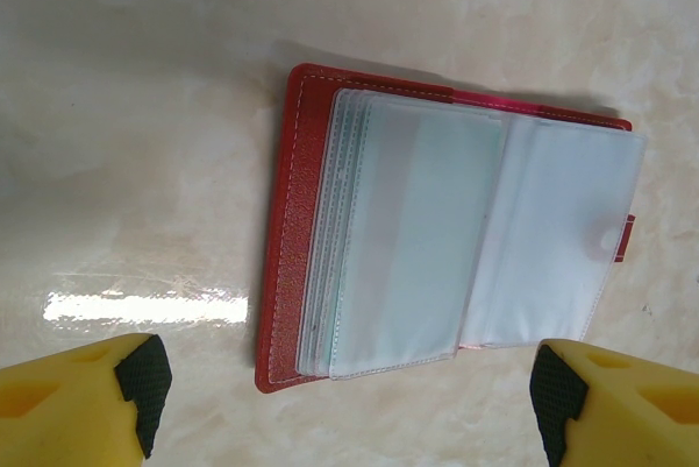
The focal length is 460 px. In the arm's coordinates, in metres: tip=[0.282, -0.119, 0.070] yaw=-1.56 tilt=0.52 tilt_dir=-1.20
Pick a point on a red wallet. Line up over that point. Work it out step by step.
Red wallet: pixel (312, 83)
Going straight down, the gripper lands at: (267, 264)
Error right in the picture: about 0.015 m
Error up in the picture: about 0.052 m
Picture right, in the arm's axes = (cos(yaw), sin(yaw)) = (cos(-1.56), sin(-1.56)) = (0.011, -1.000)
Picture up, in the arm's axes = (-sin(yaw), cos(yaw)) = (1.000, 0.011)
Move = error right * picture right + error up * picture up = 0.015 * (0.011, -1.000) + 0.052 * (1.000, 0.011) = (0.052, -0.014) m
New position = tip + move = (0.282, -0.119) + (0.052, -0.014) = (0.334, -0.133) m
Length of the move = sqrt(0.052^2 + (-0.014)^2) = 0.054 m
Lined up before the move (within 0.02 m)? 0.054 >= 0.02, so no
